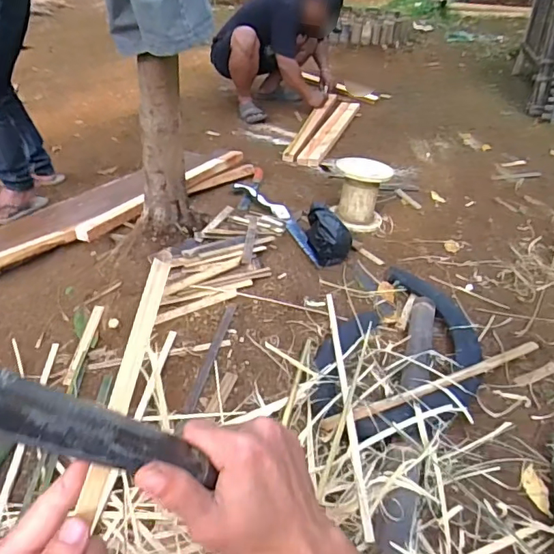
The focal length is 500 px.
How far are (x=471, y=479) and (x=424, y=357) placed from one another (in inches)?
11.88

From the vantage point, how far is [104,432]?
28.6 centimetres

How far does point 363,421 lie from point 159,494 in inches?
30.62

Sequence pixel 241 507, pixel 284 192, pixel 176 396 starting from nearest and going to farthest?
1. pixel 241 507
2. pixel 176 396
3. pixel 284 192

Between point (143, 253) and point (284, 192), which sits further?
point (284, 192)

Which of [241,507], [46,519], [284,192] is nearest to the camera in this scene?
[46,519]

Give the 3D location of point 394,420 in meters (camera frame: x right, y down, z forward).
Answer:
(0.233, 0.286, 0.998)

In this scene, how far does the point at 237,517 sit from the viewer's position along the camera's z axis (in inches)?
12.25

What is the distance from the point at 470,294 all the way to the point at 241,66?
75.39 inches

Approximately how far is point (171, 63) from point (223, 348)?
2.286ft

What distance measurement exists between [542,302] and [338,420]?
864mm

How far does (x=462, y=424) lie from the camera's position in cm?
105.9

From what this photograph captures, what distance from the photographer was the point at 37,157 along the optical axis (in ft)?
6.524

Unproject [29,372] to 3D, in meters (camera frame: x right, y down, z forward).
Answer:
(-0.569, 0.221, 1.153)

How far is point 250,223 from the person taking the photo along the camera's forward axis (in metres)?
1.523

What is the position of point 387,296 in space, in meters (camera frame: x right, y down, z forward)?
(0.318, 0.056, 1.445)

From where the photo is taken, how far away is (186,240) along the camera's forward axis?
1418mm

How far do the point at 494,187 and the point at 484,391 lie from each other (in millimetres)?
1337

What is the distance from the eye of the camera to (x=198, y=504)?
0.996 feet

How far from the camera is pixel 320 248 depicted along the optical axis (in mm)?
1500

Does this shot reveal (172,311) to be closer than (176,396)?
No

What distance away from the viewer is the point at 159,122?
1.259 m
